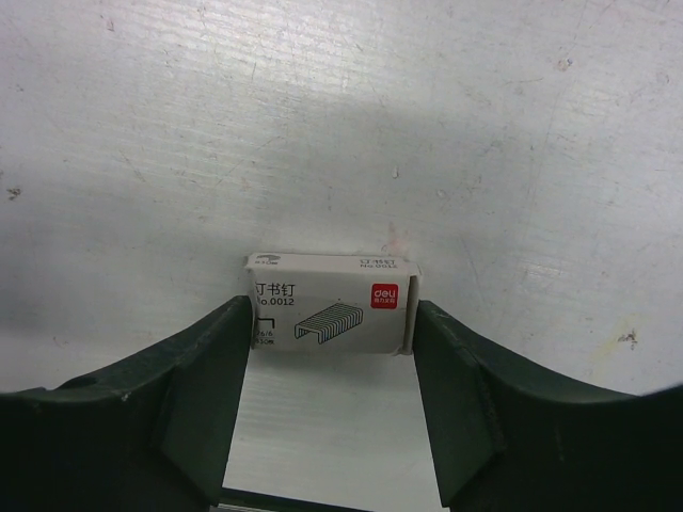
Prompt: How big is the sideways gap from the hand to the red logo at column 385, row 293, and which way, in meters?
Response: right by 0.018 m

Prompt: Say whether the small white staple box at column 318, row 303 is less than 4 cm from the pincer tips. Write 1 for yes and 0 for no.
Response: 1

